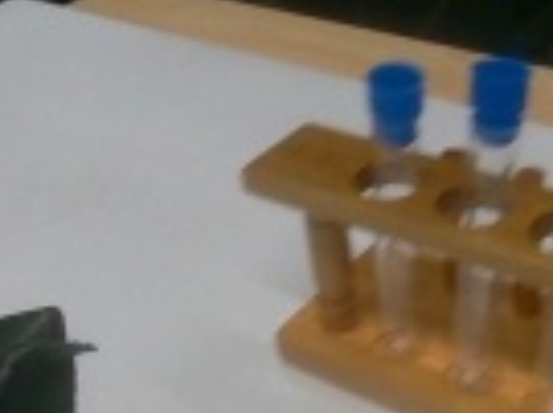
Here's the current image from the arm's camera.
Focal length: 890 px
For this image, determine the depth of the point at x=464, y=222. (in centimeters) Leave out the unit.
24.9

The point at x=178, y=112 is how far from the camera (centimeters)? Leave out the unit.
51.5

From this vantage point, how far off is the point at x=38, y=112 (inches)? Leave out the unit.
21.2

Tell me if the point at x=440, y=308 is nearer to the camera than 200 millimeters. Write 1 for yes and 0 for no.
0

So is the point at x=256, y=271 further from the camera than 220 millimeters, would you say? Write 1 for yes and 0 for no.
1

